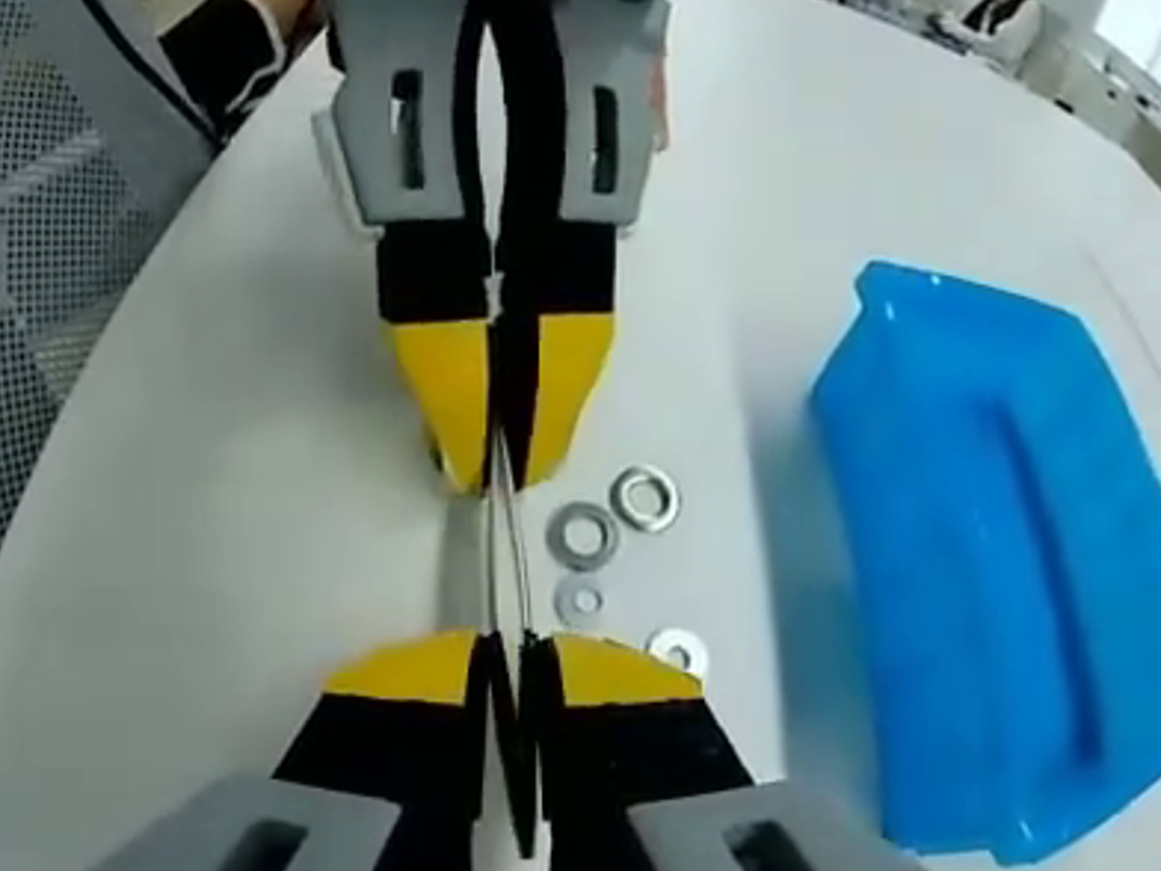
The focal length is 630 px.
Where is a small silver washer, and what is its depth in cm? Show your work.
Pixel: (638, 475)
Edges: (621, 474), (672, 524)
Apparent size = √((672 − 621)² + (524 − 474)²) = 71 px
Real size ≈ 2.0 cm
Depth = focal length × real size / apparent size = 630 × 2.0 / 71 = 17.7 cm
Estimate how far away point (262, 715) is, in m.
0.116
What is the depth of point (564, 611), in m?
0.145
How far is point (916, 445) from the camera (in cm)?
13.4
